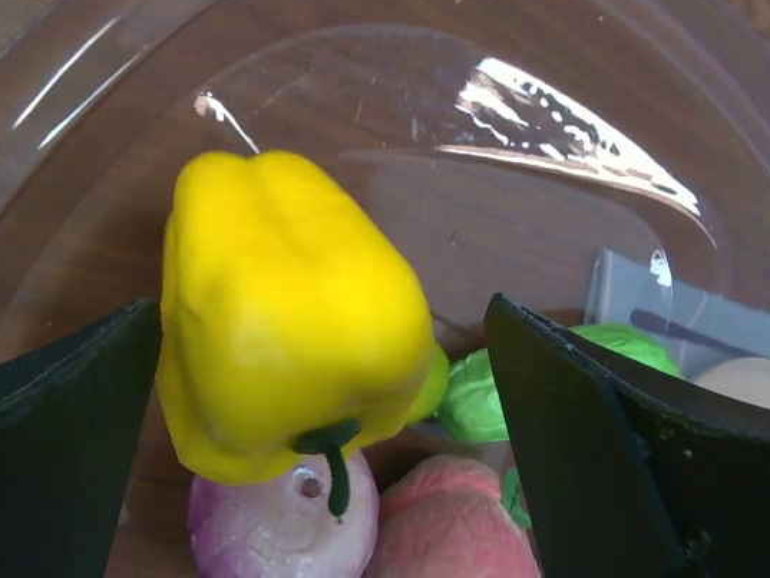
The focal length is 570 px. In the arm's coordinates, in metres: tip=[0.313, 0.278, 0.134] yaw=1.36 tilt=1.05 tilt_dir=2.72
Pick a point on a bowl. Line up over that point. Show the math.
Bowl: pixel (534, 96)
Where the gripper would land: (321, 310)
Error right in the picture ≈ 0.167 m
Error up in the picture ≈ 0.126 m
Picture right, in the arm's axes = (cos(yaw), sin(yaw)) = (cos(1.36), sin(1.36)) = (0.209, 0.978)
Picture up, in the arm's axes = (-sin(yaw), cos(yaw)) = (-0.978, 0.209)
Move = error right · picture right + error up · picture up = 0.167 · (0.209, 0.978) + 0.126 · (-0.978, 0.209) = (-0.088, 0.190) m
Goal = tip + move = (0.313, 0.278) + (-0.088, 0.190) = (0.225, 0.468) m
Length of the move = √((-0.088)² + 0.190²) = 0.209 m
Lined up already (within 0.02 m)? 0.209 ≥ 0.02, so no
